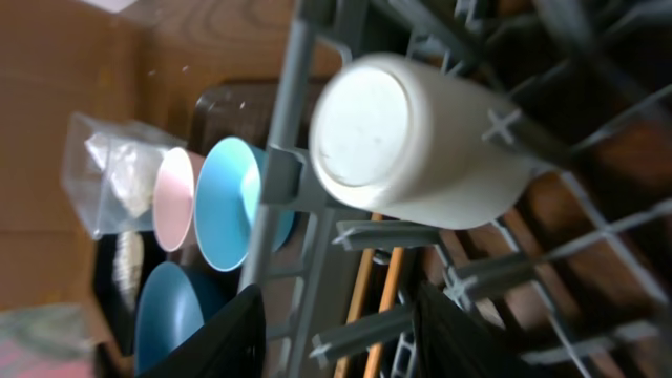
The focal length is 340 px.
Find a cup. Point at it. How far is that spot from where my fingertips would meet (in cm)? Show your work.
Where the fingertips would meet: pixel (332, 312), depth ~ 9.5 cm
Cup: pixel (406, 164), depth ~ 11.4 cm
Forward = object depth - fingertip depth = 11.4 - 9.5 = 1.9 cm
Right of the fingertips ~ 2.5 cm
Down from the fingertips ~ -4.3 cm
Straight-line distance = sqrt(forward**2 + right**2 + down**2) = sqrt(1.9**2 + 2.5**2 + (-4.3)**2) = 5.3 cm
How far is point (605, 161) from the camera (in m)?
0.15
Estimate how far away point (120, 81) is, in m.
0.81
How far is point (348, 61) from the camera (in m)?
0.20
